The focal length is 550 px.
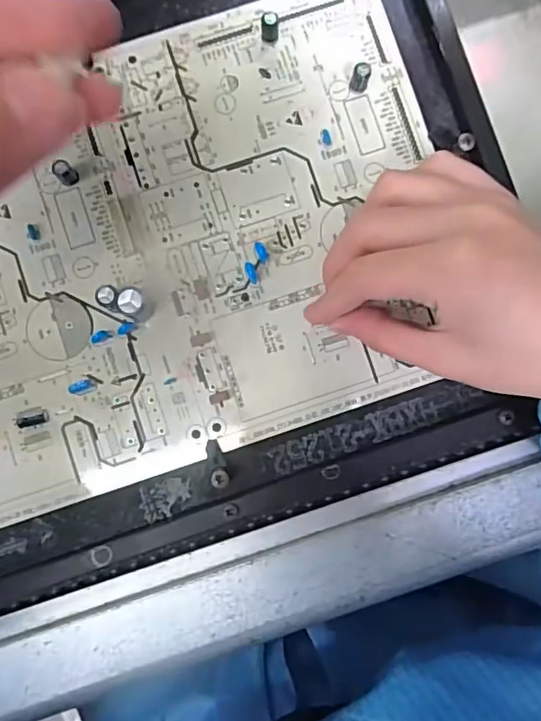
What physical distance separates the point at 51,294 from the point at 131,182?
64 millimetres

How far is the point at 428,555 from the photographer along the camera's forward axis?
0.238 m

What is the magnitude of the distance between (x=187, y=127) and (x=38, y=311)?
0.366 ft

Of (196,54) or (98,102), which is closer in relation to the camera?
(98,102)

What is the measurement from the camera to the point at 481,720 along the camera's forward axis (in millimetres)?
211

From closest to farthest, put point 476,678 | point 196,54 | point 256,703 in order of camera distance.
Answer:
point 476,678
point 196,54
point 256,703

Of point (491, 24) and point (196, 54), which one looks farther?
point (491, 24)

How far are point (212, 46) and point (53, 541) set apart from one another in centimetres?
24.2

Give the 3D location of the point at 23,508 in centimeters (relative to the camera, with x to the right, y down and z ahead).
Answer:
(-11.2, 6.7, 24.8)

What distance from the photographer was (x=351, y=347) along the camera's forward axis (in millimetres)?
254

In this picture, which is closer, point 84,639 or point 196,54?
point 84,639

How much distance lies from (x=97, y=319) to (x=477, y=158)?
190 mm

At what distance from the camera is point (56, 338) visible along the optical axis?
253 millimetres

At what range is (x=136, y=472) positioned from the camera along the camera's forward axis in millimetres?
249

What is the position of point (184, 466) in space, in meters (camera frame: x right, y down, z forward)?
(-0.039, 0.048, 0.250)

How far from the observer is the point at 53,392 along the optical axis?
25.1 centimetres

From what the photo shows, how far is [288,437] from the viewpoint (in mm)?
252

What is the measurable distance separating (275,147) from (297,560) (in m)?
0.189

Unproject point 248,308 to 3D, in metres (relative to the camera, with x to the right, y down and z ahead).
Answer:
(-0.010, -0.024, 0.255)

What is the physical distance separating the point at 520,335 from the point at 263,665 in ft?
0.914

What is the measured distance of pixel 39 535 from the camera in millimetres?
247

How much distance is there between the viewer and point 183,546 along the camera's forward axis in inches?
9.97

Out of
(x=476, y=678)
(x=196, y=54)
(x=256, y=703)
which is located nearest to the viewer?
(x=476, y=678)
